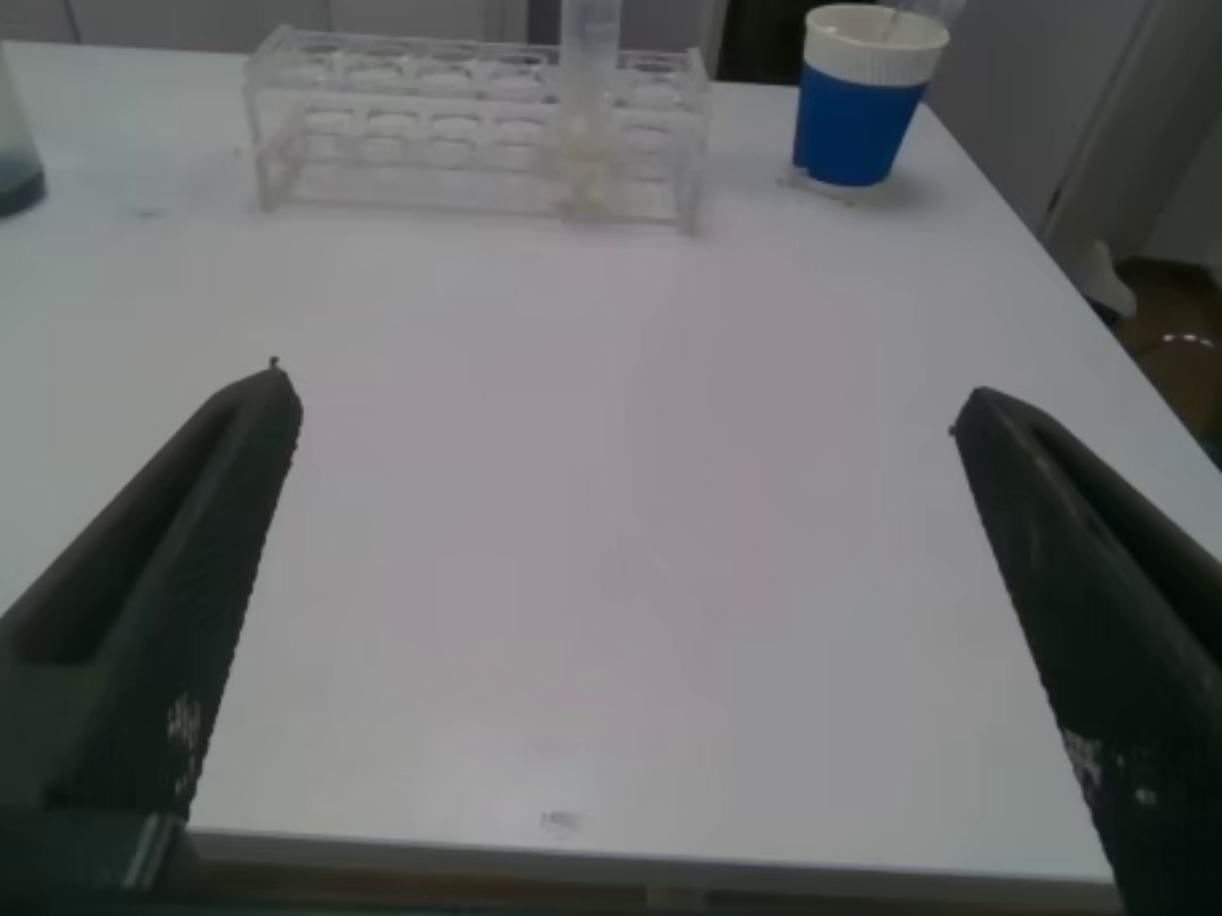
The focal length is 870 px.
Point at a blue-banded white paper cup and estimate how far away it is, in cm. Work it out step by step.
Pixel: (871, 49)
Edge pixels: (802, 94), (916, 105)
Span in the image = √((916 - 802)² + (105 - 94)²) = 115 px
Real span ≈ 6.2 cm
Depth = focal length × real span / span in the image = 870 × 6.2 / 115 = 46.9 cm
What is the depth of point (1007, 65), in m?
1.435
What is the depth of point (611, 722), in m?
0.248
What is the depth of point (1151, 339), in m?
1.659
